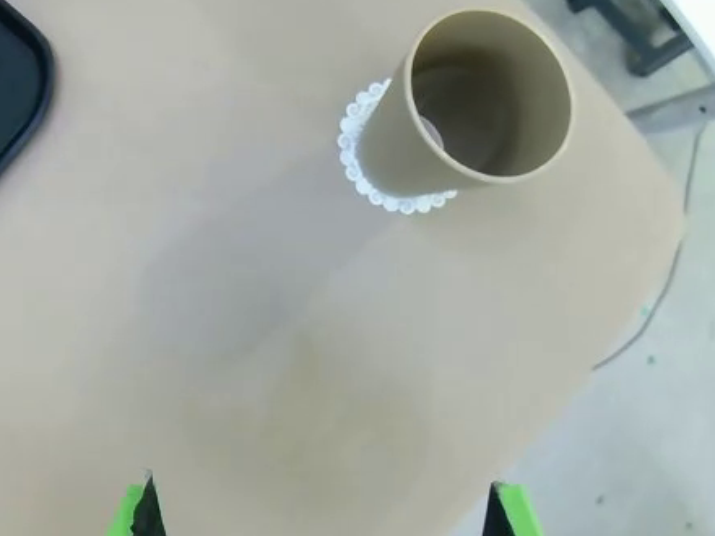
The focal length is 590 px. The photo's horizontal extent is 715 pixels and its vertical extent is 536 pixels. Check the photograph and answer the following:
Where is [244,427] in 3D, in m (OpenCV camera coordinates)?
(-0.078, 0.111, 0.393)

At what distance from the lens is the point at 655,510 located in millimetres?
1542

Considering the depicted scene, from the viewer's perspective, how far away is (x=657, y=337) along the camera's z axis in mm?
1525

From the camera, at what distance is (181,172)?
0.38 meters

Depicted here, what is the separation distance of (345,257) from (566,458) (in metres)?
1.31

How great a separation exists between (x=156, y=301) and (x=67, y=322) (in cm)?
6.5

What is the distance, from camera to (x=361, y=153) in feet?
1.29

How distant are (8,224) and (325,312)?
0.23 metres

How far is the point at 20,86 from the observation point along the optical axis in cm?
35.6

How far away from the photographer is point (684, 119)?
0.71 metres

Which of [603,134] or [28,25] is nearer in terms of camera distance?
[28,25]

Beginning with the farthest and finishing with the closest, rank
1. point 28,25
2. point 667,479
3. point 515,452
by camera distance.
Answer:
point 667,479 → point 515,452 → point 28,25

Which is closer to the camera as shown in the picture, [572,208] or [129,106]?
[129,106]

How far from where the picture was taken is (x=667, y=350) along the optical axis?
1534 millimetres

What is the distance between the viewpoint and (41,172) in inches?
14.32

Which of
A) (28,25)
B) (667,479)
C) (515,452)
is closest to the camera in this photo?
(28,25)

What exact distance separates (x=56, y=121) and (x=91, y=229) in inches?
3.30

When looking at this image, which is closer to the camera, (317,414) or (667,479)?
(317,414)

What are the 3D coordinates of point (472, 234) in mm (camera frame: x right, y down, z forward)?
(84, -25, 426)

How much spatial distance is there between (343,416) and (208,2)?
31.4cm

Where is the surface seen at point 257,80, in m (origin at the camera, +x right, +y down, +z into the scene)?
(-0.068, -0.133, 0.395)

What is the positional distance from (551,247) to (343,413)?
203mm

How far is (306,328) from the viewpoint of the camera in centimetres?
40.1
